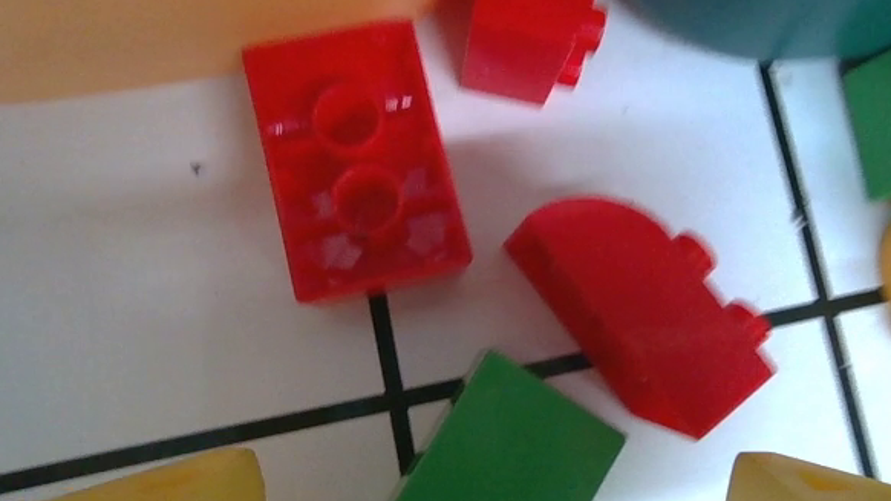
1. To push the red lego at (348, 130) toward the green lego at (498, 494), which side of the red lego at (348, 130) does my hand go on, right or left, from the camera's view?
left
2. Which direction should the green lego at (498, 494) be nudged, right or left, to bring it sideways toward the red lego at (348, 130) in the picture?
left
